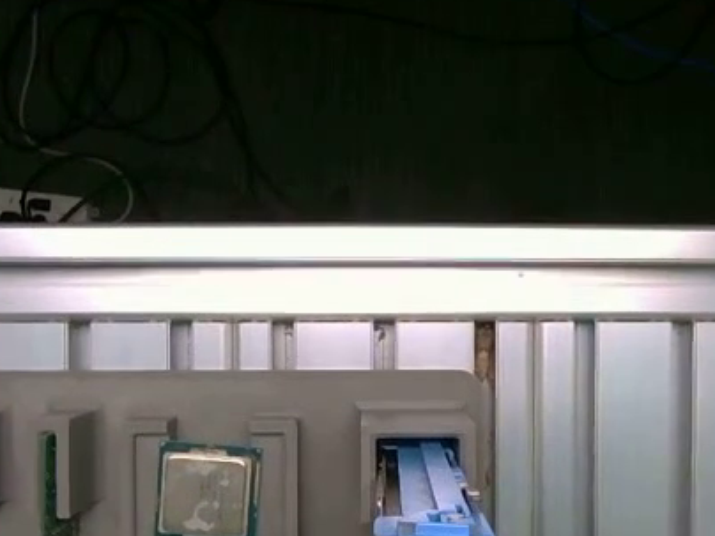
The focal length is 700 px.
Answer this for the image: pixel (611, 108) closer to the camera than pixel (691, 390)? No
Compute the norm of the vector from pixel (611, 108) to pixel (629, 107). Give it in mm. No need to be exact. ~29 mm
Along the viewing direction, how far away is pixel (521, 181)? Give it in mm. No need to be exact. ~1100 mm
